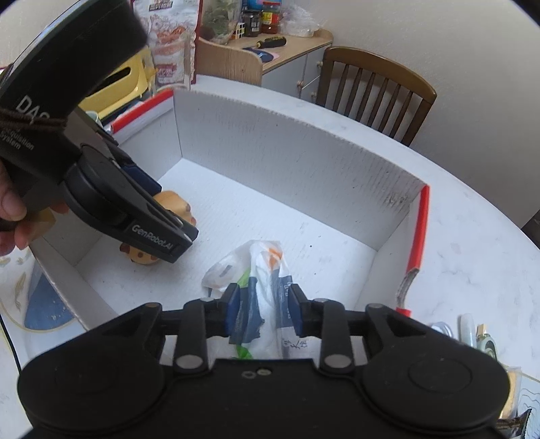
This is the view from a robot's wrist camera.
nearer to lens (the wooden chair located at <382, 65> / the bag located at <260, 266>): the bag
estimated depth of the cluttered cabinet located at <276, 51>: 56cm
distance camera to pixel <112, 115>: 37cm
pixel <454, 142> distance from viewpoint: 80cm
closest to lens, pixel <266, 252> or pixel <218, 92>: pixel <266, 252>
point-to-point distance pixel <152, 126>–the cluttered cabinet located at <276, 51>: 52cm
